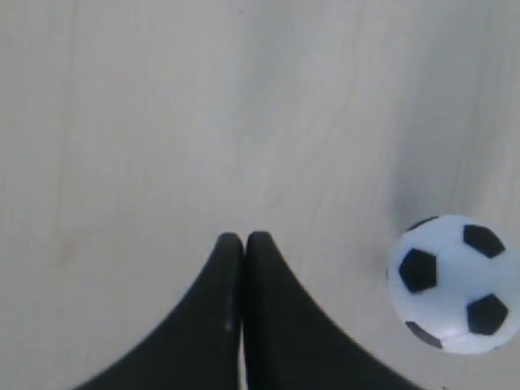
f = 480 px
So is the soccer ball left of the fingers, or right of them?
Going by the photo, right.
